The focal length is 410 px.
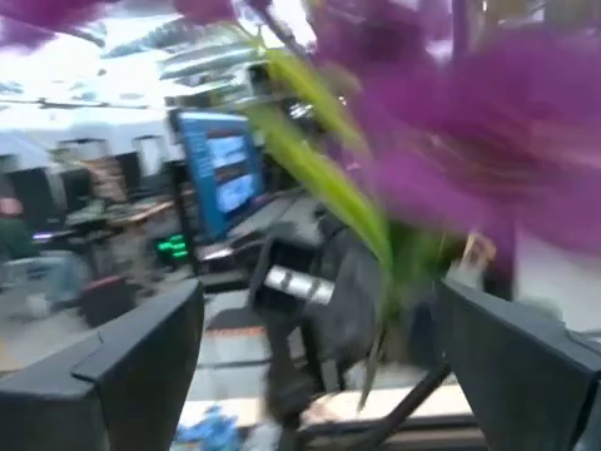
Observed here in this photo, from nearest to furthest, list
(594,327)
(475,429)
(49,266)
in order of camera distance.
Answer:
(475,429) → (594,327) → (49,266)

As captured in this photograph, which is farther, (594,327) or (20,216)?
(20,216)

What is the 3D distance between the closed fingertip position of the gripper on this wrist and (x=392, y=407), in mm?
752

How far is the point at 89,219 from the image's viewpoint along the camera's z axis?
154.08 inches

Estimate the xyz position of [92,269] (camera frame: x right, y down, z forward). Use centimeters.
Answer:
(-210.4, 44.8, 400.5)

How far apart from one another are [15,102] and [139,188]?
162.8cm

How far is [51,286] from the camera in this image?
4.03m

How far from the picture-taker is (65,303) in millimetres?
4031

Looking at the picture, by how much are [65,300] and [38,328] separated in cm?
37.9

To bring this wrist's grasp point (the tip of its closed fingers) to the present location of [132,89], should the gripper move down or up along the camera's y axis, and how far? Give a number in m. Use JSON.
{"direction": "up", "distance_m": 1.617}

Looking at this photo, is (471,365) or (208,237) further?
(208,237)

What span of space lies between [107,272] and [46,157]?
1.65 m

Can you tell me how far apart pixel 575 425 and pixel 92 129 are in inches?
210.78

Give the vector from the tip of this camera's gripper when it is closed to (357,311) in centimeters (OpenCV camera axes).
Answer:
(2.8, 3.3, 14.4)

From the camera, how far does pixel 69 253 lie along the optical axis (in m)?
3.97

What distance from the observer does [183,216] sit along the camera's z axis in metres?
1.29

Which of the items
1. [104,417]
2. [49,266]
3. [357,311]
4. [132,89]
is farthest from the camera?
[132,89]

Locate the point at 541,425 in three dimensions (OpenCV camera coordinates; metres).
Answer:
(0.043, 0.036, 0.072)

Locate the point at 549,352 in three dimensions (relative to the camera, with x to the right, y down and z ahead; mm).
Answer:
(42, 22, 69)

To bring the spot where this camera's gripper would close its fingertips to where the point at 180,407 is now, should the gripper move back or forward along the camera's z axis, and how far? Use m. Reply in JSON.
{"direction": "back", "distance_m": 0.022}

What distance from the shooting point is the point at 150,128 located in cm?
480.4

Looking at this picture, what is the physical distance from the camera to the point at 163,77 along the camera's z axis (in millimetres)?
4734

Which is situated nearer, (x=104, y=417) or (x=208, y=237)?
(x=104, y=417)

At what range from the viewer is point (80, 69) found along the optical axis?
4500mm

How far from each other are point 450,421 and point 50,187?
448.0cm

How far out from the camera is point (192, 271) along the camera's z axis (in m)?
1.35

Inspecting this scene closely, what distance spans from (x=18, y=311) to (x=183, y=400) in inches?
205.06
